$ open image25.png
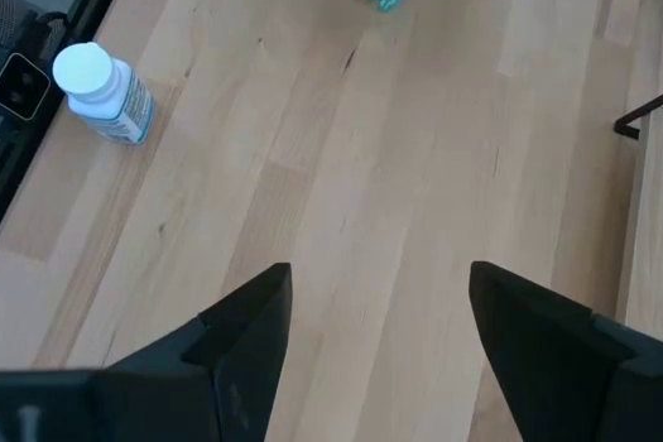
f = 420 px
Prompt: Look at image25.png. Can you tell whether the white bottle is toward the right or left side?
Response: left

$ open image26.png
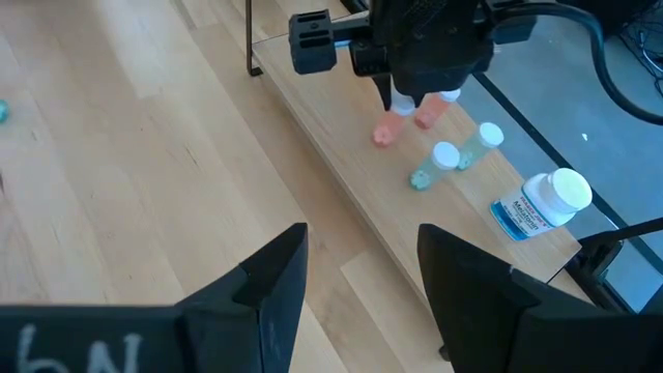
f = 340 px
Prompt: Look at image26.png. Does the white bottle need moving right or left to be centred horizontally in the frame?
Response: left

